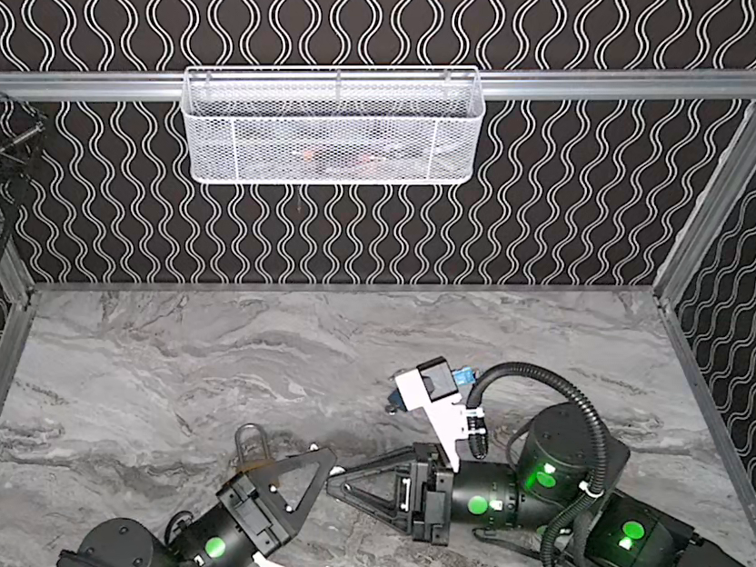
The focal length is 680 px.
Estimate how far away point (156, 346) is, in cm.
114.8
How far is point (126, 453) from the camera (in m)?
1.018
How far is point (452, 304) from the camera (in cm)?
121.7
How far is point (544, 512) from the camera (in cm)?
54.9
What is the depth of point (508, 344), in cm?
114.8
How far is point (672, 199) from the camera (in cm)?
112.4
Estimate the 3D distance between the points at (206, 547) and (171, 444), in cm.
50.5
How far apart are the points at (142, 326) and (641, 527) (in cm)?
87.5
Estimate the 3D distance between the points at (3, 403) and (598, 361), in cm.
97.5
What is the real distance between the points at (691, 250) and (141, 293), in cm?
96.7
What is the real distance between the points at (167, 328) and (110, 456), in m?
0.261
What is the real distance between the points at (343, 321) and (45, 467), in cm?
53.5
